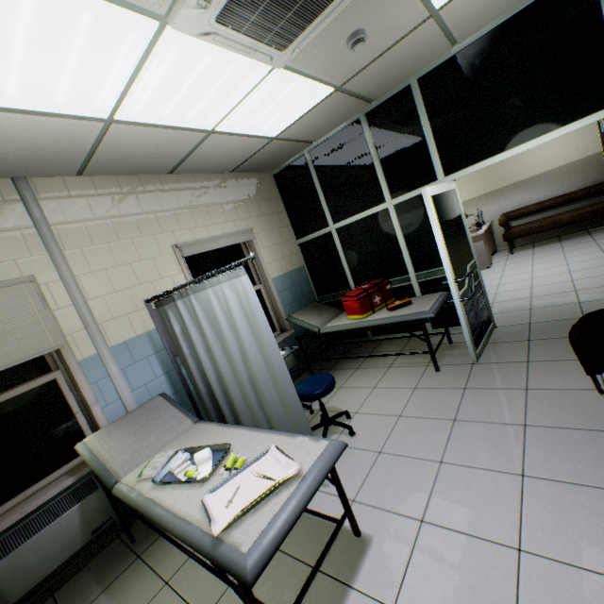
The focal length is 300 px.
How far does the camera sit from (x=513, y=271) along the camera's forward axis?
6.05 m

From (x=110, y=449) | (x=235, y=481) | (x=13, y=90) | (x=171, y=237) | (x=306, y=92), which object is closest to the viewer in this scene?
(x=235, y=481)

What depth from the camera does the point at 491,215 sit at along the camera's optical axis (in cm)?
805

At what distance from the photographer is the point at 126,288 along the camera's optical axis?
319 centimetres

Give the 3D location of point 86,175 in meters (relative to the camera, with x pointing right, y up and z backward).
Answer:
(-2.17, 1.28, -3.04)

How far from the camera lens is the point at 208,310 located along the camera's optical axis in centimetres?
250

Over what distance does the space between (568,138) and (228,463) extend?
9297 mm

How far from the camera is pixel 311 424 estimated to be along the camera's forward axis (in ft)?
11.1

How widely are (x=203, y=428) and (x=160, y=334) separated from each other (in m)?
1.08

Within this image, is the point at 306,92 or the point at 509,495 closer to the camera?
the point at 509,495

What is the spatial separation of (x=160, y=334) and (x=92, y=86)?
2.04 metres

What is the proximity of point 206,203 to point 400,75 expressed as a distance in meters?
2.81

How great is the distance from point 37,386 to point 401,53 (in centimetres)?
459

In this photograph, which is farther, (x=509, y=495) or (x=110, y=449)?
(x=110, y=449)

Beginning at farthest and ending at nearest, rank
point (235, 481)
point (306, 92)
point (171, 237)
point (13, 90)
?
point (171, 237), point (306, 92), point (13, 90), point (235, 481)

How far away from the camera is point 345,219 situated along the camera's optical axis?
471 cm

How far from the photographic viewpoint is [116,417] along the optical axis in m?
2.91

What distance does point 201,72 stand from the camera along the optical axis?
7.29 feet

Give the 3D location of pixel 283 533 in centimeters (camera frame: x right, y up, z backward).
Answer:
(-8, -101, -132)

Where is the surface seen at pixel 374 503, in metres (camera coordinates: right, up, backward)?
(0.51, -1.41, -2.11)

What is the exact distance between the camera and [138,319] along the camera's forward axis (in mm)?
3217

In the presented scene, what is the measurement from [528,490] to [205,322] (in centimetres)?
251
